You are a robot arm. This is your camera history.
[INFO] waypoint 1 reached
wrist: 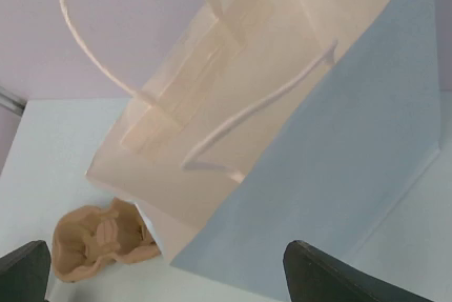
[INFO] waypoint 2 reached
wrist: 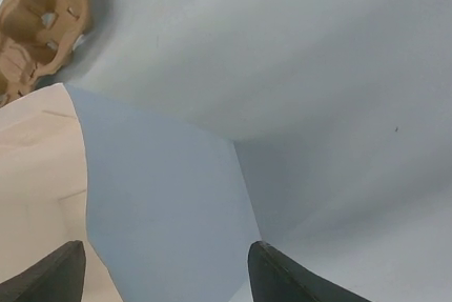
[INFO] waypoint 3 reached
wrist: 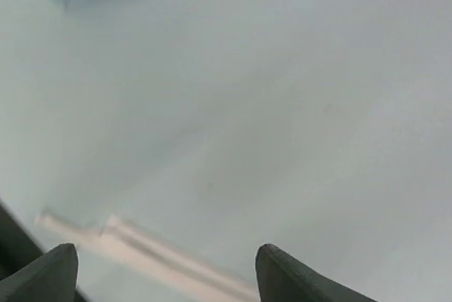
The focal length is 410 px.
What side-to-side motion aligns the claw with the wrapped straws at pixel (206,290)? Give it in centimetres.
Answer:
4.0 to the right
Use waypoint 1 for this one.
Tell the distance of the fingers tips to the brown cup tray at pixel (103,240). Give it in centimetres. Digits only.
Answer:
42.8
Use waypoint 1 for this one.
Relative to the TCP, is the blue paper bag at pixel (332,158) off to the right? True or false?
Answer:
True.
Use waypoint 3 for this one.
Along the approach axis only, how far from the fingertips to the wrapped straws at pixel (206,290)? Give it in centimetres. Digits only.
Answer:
11.4
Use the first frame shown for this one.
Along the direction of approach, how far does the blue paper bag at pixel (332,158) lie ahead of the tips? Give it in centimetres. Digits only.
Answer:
11.4
